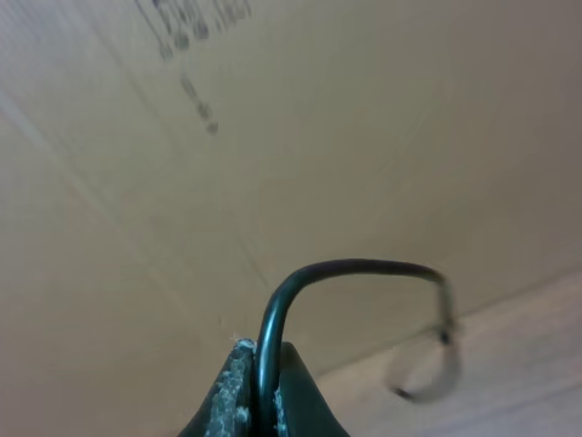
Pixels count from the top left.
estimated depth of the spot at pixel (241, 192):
536 mm
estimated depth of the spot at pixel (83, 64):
433 mm
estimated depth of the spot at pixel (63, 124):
461 mm
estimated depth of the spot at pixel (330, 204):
566 mm
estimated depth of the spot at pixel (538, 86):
521 mm
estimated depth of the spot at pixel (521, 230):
646 mm
